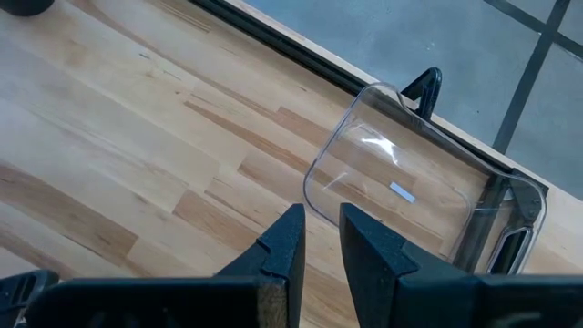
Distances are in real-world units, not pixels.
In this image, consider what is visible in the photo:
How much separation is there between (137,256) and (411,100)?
43.8cm

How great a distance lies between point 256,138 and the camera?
0.42 m

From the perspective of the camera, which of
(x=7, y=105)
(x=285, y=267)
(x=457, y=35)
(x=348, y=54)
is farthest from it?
(x=457, y=35)

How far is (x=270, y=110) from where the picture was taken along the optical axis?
428 mm

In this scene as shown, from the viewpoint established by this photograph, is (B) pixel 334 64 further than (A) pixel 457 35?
No

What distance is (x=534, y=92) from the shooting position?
1491 mm

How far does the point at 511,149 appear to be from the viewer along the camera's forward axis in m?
1.42

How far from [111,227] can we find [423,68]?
4.818 feet

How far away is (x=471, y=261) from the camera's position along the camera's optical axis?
15.90 inches

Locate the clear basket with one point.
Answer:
(411, 173)

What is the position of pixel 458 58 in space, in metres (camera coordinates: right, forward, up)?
(0.817, 1.471, 0.535)

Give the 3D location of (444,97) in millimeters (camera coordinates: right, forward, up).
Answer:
(719, 1418, 324)

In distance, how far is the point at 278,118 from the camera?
0.43 meters

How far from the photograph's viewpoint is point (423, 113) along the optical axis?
422mm

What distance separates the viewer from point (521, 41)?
5.053ft

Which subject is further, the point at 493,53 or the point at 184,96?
the point at 493,53

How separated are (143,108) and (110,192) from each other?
0.12 metres

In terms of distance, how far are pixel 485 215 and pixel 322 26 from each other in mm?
1244
